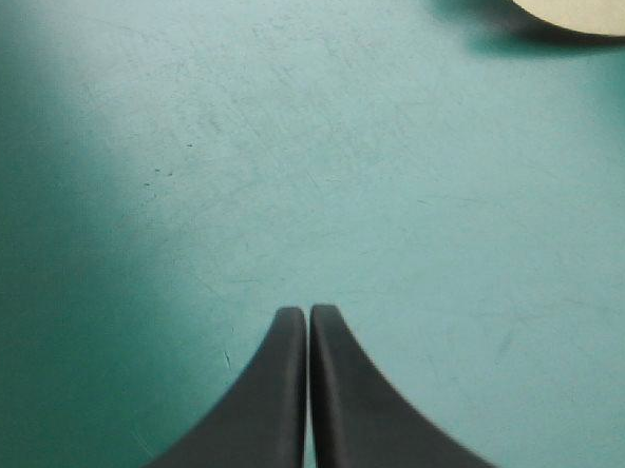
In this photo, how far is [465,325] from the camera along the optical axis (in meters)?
0.282

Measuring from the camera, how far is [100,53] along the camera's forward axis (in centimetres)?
44.2

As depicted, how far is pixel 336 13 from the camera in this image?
0.453 meters

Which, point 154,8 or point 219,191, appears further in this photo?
point 154,8

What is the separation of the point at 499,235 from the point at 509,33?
0.201 meters

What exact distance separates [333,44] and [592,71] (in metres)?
0.197

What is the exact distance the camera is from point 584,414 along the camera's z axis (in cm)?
25.4

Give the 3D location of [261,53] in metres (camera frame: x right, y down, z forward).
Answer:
(-0.043, -0.151, 0.428)

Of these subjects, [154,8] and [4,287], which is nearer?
[4,287]

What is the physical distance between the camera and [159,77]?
0.419m

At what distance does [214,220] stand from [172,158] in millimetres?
67

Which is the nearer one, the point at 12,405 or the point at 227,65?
the point at 12,405

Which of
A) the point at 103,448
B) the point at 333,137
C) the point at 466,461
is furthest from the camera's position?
the point at 333,137

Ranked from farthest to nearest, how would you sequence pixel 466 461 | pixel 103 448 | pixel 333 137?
pixel 333 137
pixel 103 448
pixel 466 461

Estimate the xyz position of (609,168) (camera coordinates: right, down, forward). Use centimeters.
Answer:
(18.7, -4.2, 33.4)

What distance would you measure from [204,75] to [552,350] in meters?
0.316

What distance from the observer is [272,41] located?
43.7cm

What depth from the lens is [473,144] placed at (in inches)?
13.92

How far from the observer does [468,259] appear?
0.996ft

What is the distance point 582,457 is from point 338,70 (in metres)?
0.300

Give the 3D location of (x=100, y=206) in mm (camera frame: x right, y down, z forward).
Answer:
(-140, -19, 345)

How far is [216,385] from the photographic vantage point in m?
0.272

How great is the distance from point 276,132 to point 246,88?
0.057m
